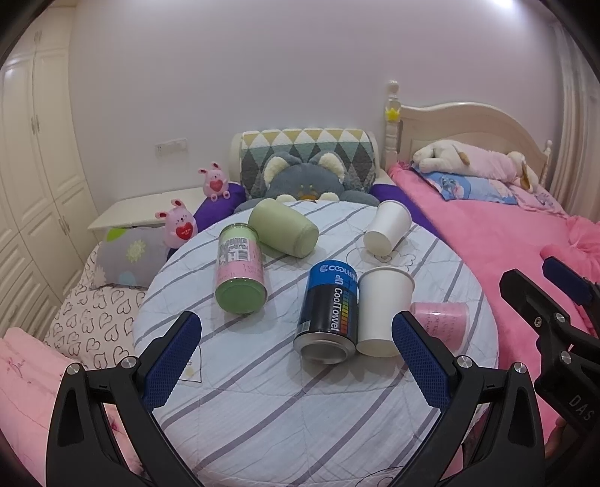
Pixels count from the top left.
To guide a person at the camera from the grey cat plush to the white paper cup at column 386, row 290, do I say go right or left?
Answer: right
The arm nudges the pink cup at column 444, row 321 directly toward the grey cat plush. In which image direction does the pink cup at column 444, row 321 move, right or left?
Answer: left
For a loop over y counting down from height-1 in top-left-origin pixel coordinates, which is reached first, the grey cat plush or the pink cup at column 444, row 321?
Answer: the pink cup
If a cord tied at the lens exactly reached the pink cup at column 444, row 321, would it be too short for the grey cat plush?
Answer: yes
